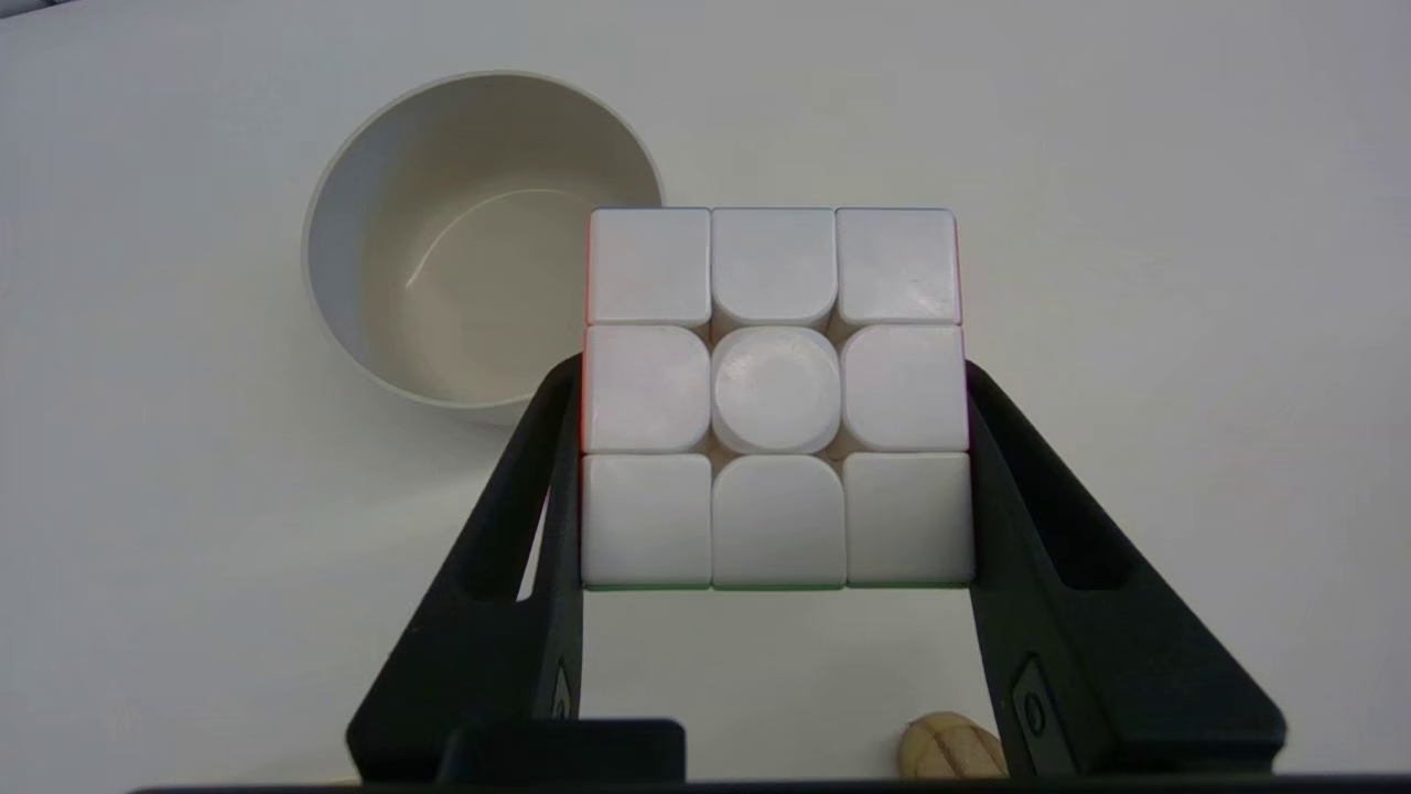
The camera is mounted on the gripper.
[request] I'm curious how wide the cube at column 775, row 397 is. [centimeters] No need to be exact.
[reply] Around 2 centimeters across.
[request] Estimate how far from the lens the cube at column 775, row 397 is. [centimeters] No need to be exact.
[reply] Its depth is about 11 centimeters.
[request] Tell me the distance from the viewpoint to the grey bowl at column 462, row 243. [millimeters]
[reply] Depth: 278 millimeters.
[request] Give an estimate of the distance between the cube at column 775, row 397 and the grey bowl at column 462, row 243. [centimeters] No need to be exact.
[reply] I'd say 21 centimeters.
